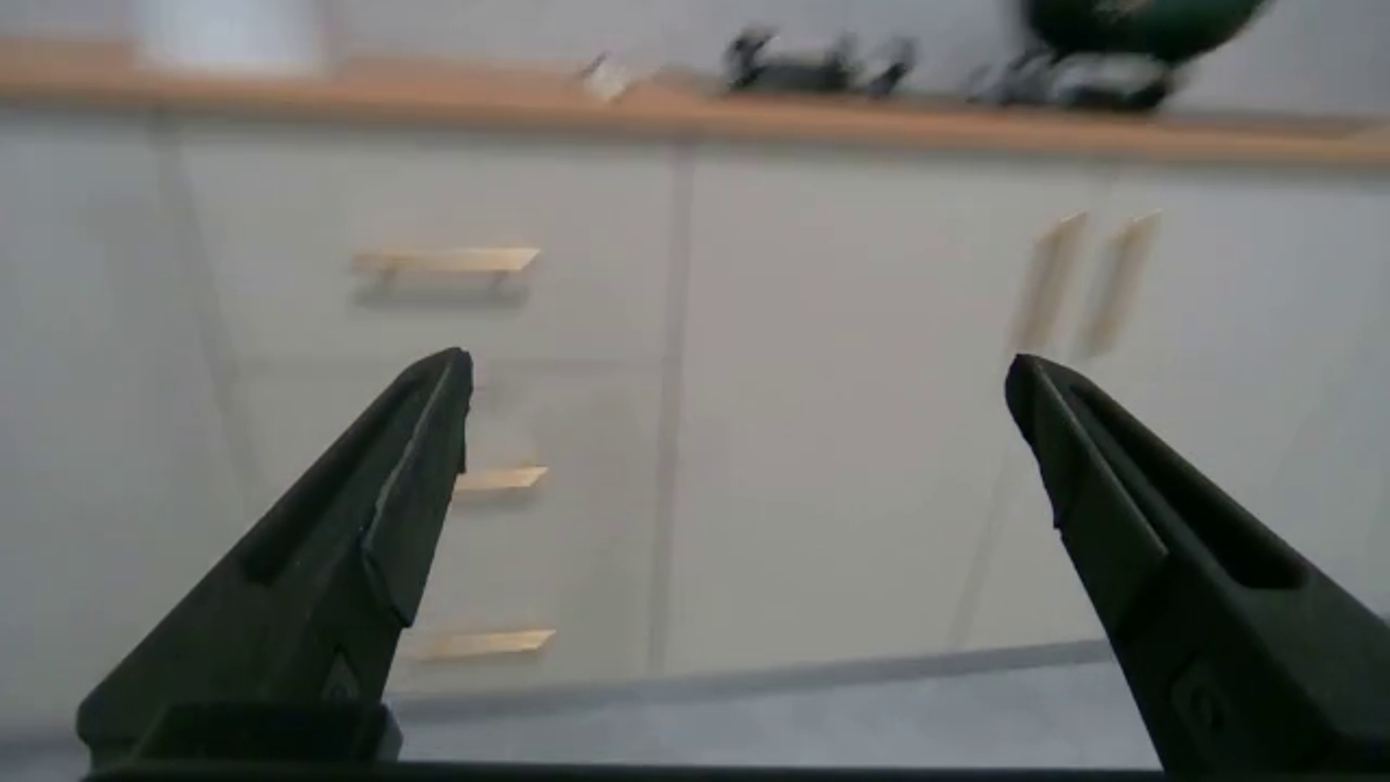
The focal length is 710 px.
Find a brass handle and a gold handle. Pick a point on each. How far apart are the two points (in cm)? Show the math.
Brass handle: at (474, 259), depth: about 65.7 cm
Gold handle: at (1136, 237), depth: about 78.6 cm
Offset across the image: about 69.7 cm
Depth offset = 78.6 - 65.7 = 12.9 cm
Straight-line distance = sqrt(offset across the image^2 + depth offset^2) = sqrt(69.7^2 + 12.9^2) = 70.9 cm
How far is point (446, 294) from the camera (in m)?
0.673
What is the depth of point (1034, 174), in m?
0.733
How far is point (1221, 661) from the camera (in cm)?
7.6
